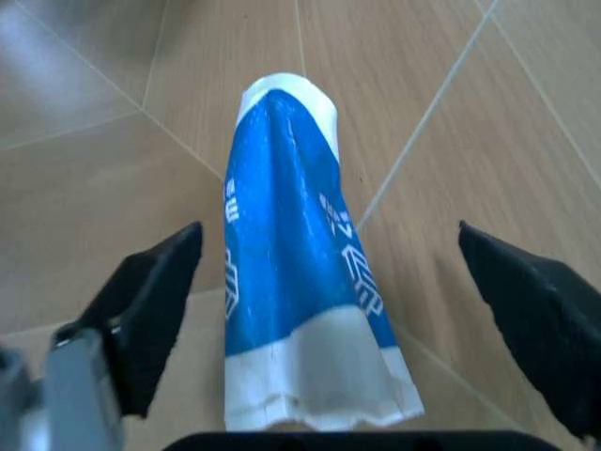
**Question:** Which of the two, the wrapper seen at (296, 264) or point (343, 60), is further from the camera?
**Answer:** Point (343, 60)

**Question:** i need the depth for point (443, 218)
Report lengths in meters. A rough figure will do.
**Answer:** Approx. 0.17 meters

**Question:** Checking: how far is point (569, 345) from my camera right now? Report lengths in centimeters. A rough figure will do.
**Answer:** Approx. 7 centimeters

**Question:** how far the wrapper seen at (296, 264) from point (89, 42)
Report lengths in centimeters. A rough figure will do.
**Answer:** Approx. 36 centimeters

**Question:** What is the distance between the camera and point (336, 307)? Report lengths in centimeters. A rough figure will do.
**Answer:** Approx. 10 centimeters

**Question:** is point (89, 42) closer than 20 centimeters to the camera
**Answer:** No

